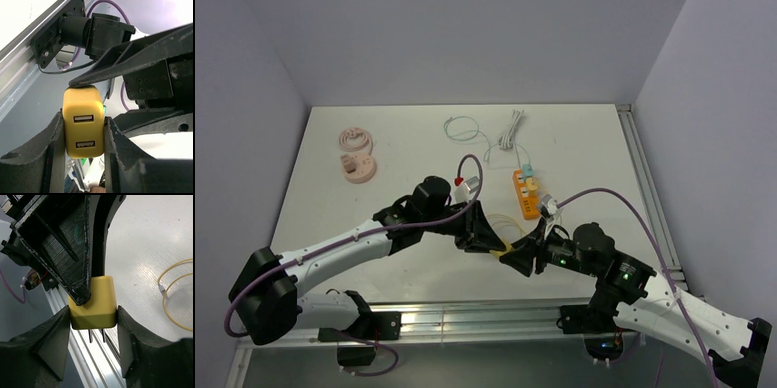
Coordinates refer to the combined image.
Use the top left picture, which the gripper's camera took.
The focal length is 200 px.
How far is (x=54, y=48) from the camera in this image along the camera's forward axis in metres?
0.42

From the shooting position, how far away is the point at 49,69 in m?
0.44

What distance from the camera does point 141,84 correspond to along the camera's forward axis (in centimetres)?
20.8

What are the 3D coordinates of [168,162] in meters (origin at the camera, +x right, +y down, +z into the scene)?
(0.012, 0.011, 0.033)

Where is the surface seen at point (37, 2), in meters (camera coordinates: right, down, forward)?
(-0.103, -0.164, 0.354)

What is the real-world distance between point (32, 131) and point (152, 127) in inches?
13.68

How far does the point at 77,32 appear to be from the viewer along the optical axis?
39.5cm

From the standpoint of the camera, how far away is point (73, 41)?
411 mm

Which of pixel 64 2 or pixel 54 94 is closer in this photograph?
pixel 64 2

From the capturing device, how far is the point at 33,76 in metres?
0.40

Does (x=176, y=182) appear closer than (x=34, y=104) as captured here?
Yes

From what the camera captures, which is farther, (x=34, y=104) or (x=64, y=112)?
(x=34, y=104)

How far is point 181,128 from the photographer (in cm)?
17.1

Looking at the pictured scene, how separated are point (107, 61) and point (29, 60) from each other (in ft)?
0.75

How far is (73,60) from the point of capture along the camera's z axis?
51.7 centimetres

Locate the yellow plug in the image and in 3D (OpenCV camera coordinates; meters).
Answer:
(83,138), at (-0.006, 0.020, 0.098)

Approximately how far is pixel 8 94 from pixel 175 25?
53.5 centimetres
